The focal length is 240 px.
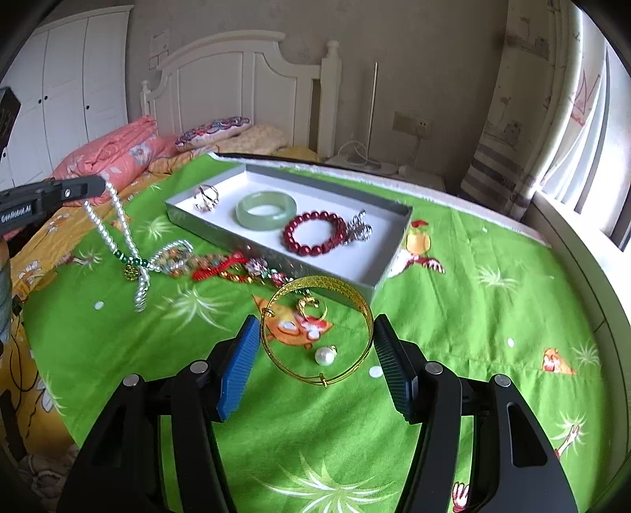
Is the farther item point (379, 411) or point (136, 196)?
point (136, 196)

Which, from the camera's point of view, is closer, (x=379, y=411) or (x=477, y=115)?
(x=379, y=411)

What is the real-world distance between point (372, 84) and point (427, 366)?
108.8cm

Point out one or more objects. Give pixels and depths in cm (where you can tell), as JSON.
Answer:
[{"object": "red cord", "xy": [221, 268]}, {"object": "necklace", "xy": [126, 233]}, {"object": "grey tray", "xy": [205, 229], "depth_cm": 25.5}, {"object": "jade bangle", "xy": [266, 220]}, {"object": "pink quilt", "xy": [118, 150]}, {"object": "gold bangle", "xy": [327, 282]}]

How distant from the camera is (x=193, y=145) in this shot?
858 mm

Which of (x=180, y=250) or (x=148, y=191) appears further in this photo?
(x=148, y=191)

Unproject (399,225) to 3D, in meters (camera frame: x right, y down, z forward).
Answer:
(0.106, -0.045, 0.299)

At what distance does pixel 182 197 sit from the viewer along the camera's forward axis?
11.88 inches

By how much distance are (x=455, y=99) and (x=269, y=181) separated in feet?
3.068

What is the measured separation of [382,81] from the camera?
81.4 centimetres

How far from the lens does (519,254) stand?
0.293 m

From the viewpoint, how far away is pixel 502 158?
0.556m

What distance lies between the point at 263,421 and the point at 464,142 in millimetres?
1167

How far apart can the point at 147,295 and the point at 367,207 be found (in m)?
0.294

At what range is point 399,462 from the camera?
0.108 m

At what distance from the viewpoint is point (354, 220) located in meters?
0.291

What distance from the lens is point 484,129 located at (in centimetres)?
60.0

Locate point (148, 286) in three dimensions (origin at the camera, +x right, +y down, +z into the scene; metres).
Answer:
(-0.175, 0.027, 0.207)
